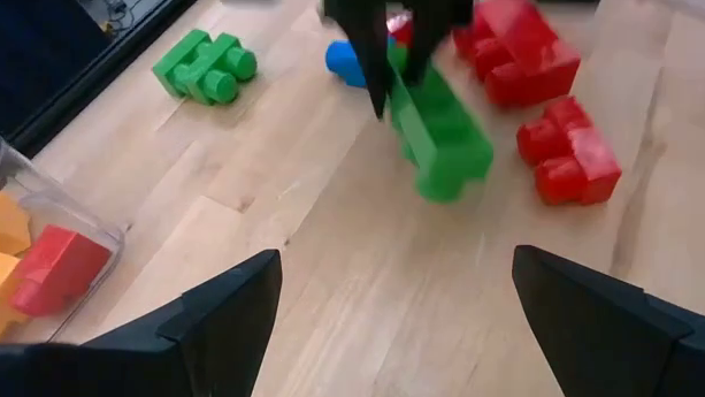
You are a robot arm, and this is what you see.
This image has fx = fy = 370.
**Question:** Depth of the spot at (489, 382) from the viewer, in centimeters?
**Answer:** 19.2cm.

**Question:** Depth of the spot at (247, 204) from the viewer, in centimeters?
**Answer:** 28.7cm.

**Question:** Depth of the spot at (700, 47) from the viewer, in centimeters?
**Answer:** 27.4cm.

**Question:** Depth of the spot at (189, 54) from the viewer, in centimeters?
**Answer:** 36.1cm.

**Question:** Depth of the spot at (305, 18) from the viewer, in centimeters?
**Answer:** 40.1cm.

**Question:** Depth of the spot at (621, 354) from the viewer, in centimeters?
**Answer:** 6.5cm.

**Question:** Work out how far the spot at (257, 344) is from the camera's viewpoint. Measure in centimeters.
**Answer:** 9.1cm.

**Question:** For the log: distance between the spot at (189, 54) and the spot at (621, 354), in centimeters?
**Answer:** 39.7cm.

